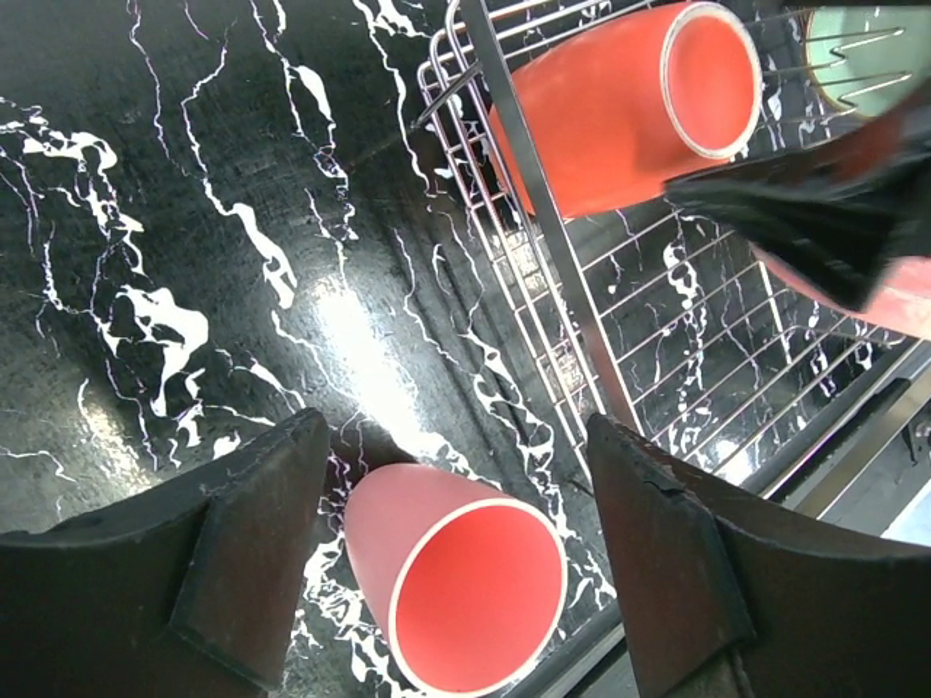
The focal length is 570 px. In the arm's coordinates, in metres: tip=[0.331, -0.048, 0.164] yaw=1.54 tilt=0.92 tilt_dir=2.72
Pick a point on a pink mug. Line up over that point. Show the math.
Pink mug: at (457, 611)
Spot straight below the gripper: (326, 380)
Gap right in the picture ≈ 0.046 m
Gap up in the picture ≈ -0.105 m
Picture right, in the arm's axes = (cos(yaw), sin(yaw)) = (cos(1.54), sin(1.54)) = (0.031, 1.000)
Picture up, in the arm's axes = (-sin(yaw), cos(yaw)) = (-1.000, 0.031)
Move = gap right × picture right + gap up × picture up = 0.046 × (0.031, 1.000) + (-0.105) × (-1.000, 0.031) = (0.106, 0.043) m
Goal = tip + move = (0.331, -0.048) + (0.106, 0.043) = (0.437, -0.005) m
Distance to move = √(0.106² + 0.043²) = 0.114 m
Lined up to begin with (within 0.02 m)? 0.114 ≥ 0.02, so no
